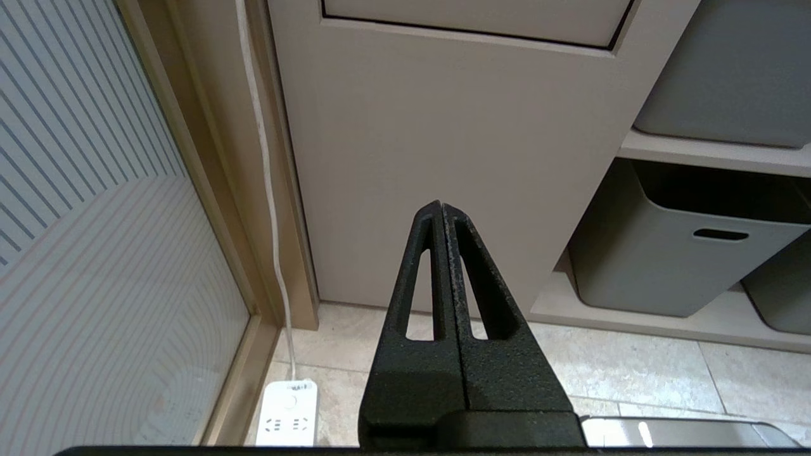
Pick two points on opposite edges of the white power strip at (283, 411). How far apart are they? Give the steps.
True span ≈ 9.4 cm
Edges: (260, 411), (316, 413)
Span in the image = √((316 − 260)² + (413 − 411)²) = 56 px
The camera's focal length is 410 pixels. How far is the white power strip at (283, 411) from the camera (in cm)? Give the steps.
Depth = focal length × true span / span in the image = 410 × 9.4 / 56 = 68.8 cm
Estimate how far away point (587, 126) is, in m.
0.480
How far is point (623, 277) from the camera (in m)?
0.750
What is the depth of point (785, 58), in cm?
42.8
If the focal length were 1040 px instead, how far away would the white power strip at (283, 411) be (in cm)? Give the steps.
Depth = focal length × true span / span in the image = 1040 × 9.4 / 56 = 174.6 cm
